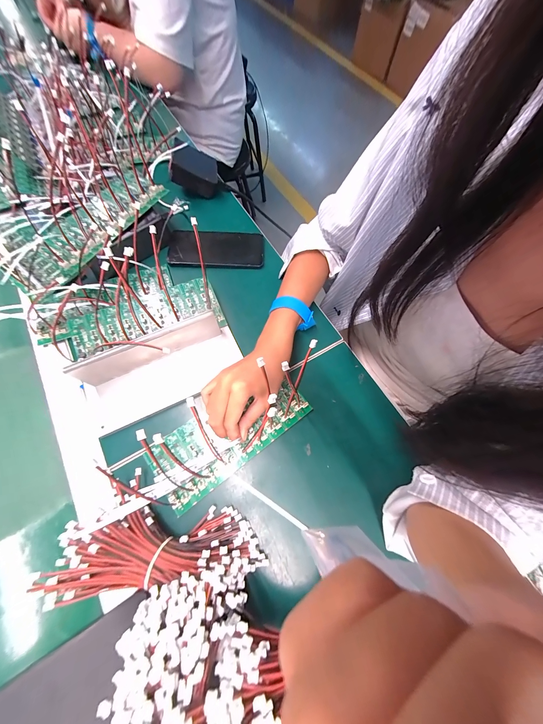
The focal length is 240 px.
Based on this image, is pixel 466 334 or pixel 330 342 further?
pixel 330 342

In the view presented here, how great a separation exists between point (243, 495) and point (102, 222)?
42.4 cm

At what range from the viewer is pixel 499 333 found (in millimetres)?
200

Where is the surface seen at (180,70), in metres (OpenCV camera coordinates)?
(-0.210, -0.674, 0.554)

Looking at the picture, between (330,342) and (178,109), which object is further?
(178,109)

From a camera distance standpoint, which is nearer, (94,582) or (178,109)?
(94,582)

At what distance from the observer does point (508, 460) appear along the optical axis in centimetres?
16.1

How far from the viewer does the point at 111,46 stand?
1.449ft

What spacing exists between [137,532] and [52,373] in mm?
248

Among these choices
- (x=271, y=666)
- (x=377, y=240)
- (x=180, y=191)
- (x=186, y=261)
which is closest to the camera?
(x=271, y=666)

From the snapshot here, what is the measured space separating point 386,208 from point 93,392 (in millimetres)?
409

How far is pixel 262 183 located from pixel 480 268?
1.44 m

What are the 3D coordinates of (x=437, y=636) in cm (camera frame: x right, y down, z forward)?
(2.7, 4.4, 3.8)

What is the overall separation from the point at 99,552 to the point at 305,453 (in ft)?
0.73

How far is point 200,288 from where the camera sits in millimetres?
352

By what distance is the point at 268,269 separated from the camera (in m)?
0.40

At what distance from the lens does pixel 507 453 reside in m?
0.16

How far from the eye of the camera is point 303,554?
25.9 centimetres

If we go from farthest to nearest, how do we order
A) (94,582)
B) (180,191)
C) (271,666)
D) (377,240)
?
(180,191) > (377,240) > (94,582) > (271,666)

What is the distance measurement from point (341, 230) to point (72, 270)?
35.2cm

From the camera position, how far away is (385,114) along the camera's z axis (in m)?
1.80

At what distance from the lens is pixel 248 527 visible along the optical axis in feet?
0.88

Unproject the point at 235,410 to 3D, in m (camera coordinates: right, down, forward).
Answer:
(-0.038, 0.052, 0.255)
